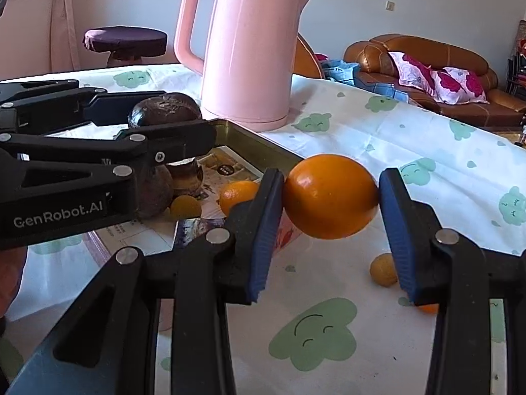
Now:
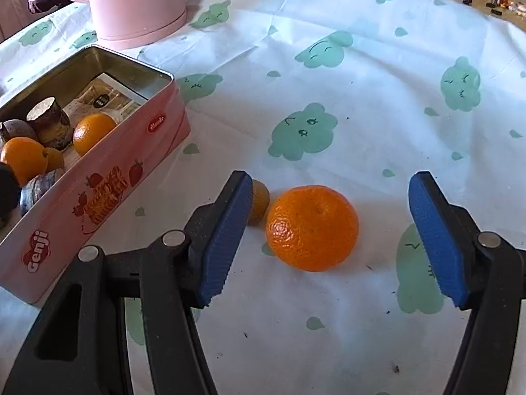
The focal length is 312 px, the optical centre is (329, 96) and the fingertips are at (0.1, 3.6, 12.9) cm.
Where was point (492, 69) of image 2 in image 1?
out of view
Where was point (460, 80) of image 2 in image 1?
[512, 203]
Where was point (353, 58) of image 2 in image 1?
[437, 181]
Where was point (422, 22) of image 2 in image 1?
[487, 157]
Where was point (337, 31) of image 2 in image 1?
[423, 157]
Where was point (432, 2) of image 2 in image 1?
[496, 143]
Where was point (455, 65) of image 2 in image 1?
[509, 192]
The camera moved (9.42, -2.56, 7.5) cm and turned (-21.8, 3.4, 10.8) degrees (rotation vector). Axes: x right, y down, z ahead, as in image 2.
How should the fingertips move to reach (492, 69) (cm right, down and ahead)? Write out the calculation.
Same point in image 1: out of view, so can't triangulate
Estimated depth ≈ 29.0 cm
Right of the camera ≈ 16.8 cm
Down from the camera ≈ -2.8 cm
From the fingertips = (right, down, depth) - fingertips = (16.8, -2.8, 29.0) - (0.1, 3.6, 12.9) = (16.7, -6.4, 16.1) cm
If I closed now, would that point be between the fingertips? no
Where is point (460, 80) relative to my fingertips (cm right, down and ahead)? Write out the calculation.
Same point in image 1: (512, 203)
Lens distortion: too large to triangulate
Estimated depth ≈ 29.7 cm
Right of the camera ≈ 13.3 cm
Down from the camera ≈ -1.6 cm
From the fingertips = (right, down, depth) - fingertips = (13.3, -1.6, 29.7) - (0.1, 3.6, 12.9) = (13.2, -5.2, 16.8) cm
If I closed now, would that point be between the fingertips? no
